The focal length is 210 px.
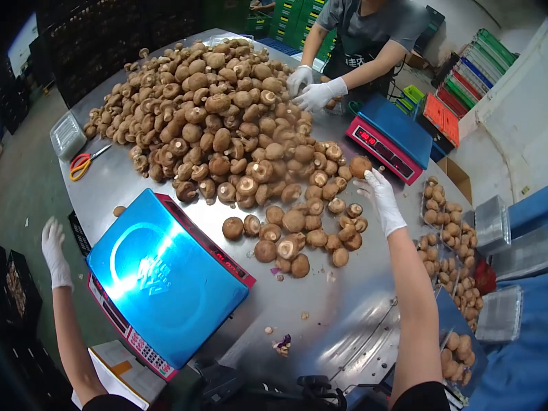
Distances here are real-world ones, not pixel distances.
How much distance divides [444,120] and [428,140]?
105.8 centimetres

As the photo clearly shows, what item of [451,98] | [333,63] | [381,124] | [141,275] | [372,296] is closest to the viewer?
[141,275]

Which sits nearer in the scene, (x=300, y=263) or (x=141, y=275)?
(x=141, y=275)

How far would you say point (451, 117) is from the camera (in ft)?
3.931

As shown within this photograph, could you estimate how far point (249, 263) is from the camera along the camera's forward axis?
0.470m

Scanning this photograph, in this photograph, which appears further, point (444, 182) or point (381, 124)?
point (444, 182)

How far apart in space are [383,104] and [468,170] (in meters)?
1.077

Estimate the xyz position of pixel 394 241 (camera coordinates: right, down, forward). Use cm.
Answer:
(23.7, 7.0, 36.0)

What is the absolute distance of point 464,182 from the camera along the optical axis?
113.5 cm

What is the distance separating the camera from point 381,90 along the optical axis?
76.9cm

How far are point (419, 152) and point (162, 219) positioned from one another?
0.747 meters

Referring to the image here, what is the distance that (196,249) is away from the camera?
1.153 ft

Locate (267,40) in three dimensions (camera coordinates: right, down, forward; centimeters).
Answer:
(-12.8, -203.7, 201.5)

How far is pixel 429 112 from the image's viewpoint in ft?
3.634

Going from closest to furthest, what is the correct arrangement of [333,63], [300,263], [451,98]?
[300,263] < [333,63] < [451,98]

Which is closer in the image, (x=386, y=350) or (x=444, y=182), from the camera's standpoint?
(x=386, y=350)

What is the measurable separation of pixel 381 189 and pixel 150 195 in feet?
1.564

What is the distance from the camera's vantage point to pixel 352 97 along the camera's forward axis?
746mm

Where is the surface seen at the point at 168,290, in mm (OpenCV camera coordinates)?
(-189, 148, 316)

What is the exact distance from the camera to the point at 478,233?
0.584 meters

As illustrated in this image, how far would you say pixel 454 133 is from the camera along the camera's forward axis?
111.3cm

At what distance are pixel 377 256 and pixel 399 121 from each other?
0.461 m

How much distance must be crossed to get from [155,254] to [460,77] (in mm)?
2697
